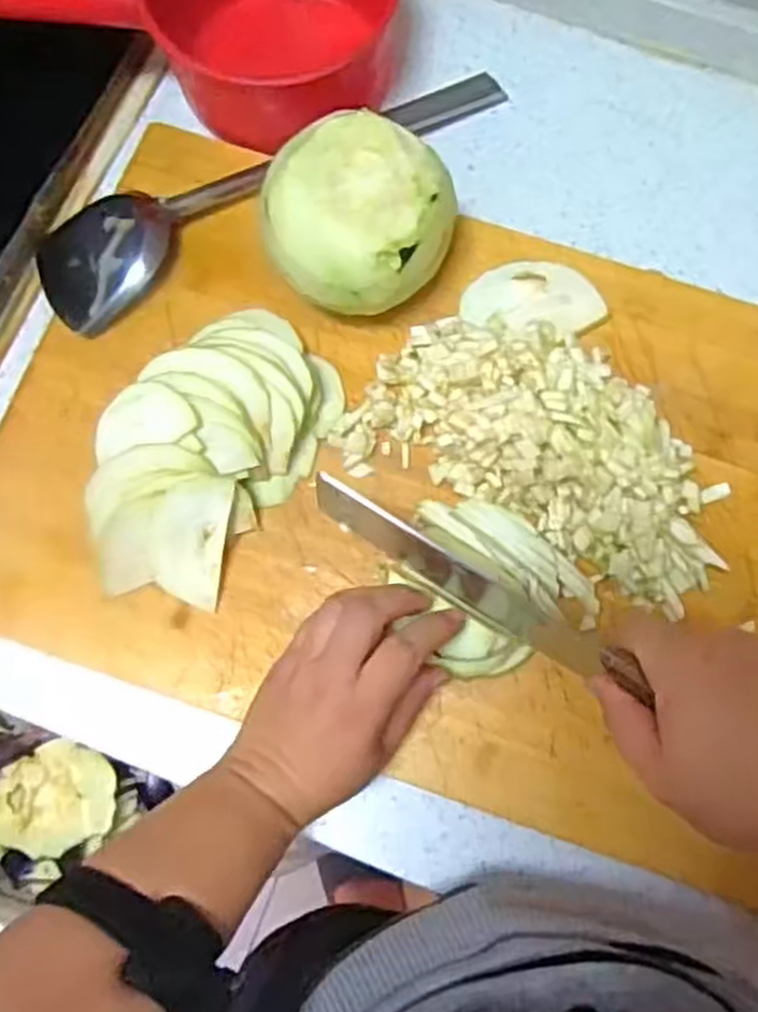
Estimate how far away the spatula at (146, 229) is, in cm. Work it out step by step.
Edges: (56, 315), (481, 72)
Real size ≈ 32.9 cm
Apparent size = sqrt((481 - 56)^2 + (315 - 72)^2) = 490 px
Focal length ≈ 840 px
Distance = focal length * real size / apparent size = 840 * 32.9 / 490 = 56.4 cm
